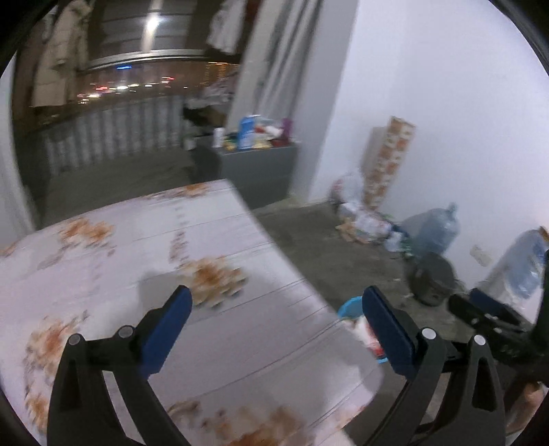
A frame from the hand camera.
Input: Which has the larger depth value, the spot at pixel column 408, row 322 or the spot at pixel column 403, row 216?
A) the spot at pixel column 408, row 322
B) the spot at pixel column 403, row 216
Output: B
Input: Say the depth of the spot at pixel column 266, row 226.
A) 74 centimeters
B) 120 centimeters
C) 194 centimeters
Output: B
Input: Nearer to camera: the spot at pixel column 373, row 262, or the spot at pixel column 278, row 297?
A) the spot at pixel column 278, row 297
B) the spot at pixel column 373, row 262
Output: A
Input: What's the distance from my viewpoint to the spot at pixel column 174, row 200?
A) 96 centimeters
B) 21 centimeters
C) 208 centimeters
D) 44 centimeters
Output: D
